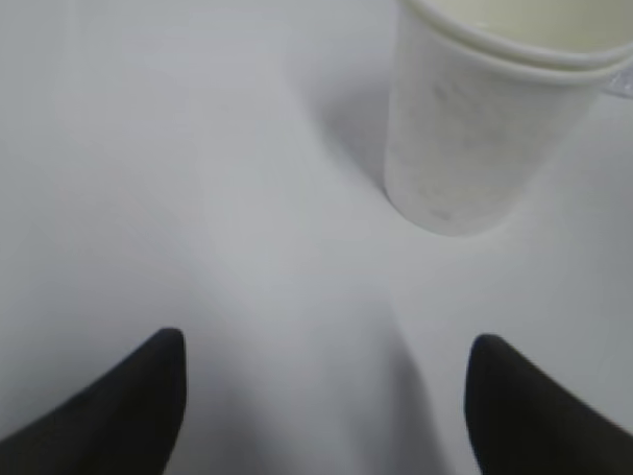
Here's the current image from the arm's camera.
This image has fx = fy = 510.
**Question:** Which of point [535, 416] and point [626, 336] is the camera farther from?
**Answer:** Point [626, 336].

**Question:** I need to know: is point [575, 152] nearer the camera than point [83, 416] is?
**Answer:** No.

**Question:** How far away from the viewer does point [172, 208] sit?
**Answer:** 193 mm.

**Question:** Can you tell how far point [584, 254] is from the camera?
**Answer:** 191 mm.

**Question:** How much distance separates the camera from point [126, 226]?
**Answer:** 186 mm.

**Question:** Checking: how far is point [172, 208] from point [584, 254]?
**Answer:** 154 mm.

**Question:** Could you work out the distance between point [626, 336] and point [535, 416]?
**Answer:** 103 mm.

